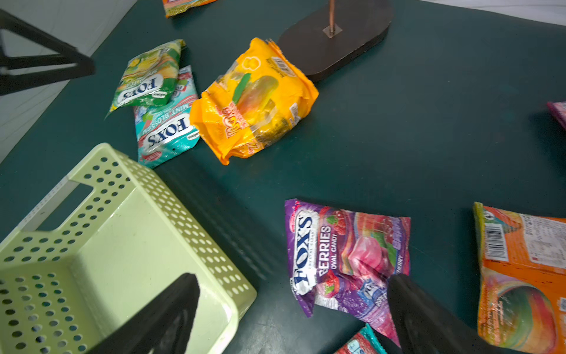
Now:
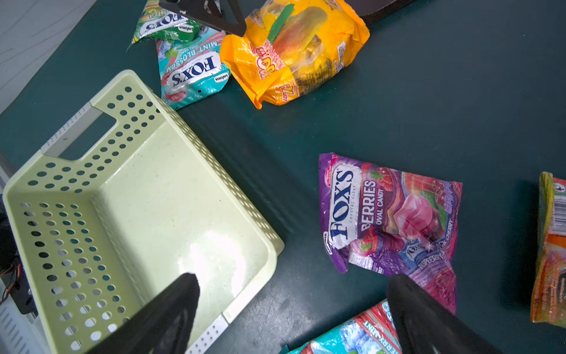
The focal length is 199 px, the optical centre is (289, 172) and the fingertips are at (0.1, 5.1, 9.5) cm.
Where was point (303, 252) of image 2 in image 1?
[275, 298]
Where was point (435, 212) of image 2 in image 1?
[384, 251]
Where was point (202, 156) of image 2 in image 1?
[170, 217]
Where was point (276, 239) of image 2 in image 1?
[246, 290]
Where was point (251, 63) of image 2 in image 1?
[218, 123]
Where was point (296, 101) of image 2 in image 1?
[262, 152]
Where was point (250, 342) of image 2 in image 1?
out of view
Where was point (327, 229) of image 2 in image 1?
[292, 276]
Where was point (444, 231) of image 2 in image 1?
[394, 267]
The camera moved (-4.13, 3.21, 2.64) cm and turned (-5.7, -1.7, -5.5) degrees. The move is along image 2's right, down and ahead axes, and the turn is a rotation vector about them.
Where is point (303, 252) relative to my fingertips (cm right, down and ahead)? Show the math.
Match in image 1: (275, 298)
Lens distortion: small
With the camera's turn undone = (275, 298) rotated by (5.7, 1.7, 5.5) degrees = (271, 270)
Disparity in x = 271 − 303 = -32 px
Pixels from centre = 271 − 289 = -18 px
Depth = (focal length × move right − pixels from centre × move ahead) ÷ disparity = (199 × (-4.13) − (-18) × 2.64) ÷ (-32) = (-821.87 − (-47.52)) ÷ (-32) = -774.35 ÷ (-32) = 24.2 cm
Right of the camera ≈ 1.7 cm
Down from the camera ≈ 9.0 cm
Offset = (right, down, depth) − fingertips = (1.7, 9.0, 24.2) − (0.1, 5.1, 9.5) = (1.6, 3.9, 14.7) cm
Between the fingers? no
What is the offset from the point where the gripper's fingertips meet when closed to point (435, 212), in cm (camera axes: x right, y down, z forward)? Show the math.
Match in image 1: (384, 251)
Lens distortion: small
With the camera's turn undone = (384, 251) rotated by (5.7, 1.7, 5.5) degrees = (381, 239)
Disparity in x = 381 − 435 = -54 px
Pixels from centre = 381 − 289 = 92 px
Depth = (focal length × move right − pixels from centre × move ahead) ÷ disparity = (199 × (-4.13) − 92 × 2.64) ÷ (-54) = (-821.87 − 242.88) ÷ (-54) = -1064.75 ÷ (-54) = 19.7 cm
Right of the camera ≈ 14.5 cm
Down from the camera ≈ 3.7 cm
Offset = (right, down, depth) − fingertips = (14.5, 3.7, 19.7) − (0.1, 5.1, 9.5) = (14.4, -1.4, 10.2) cm
Between the fingers? no
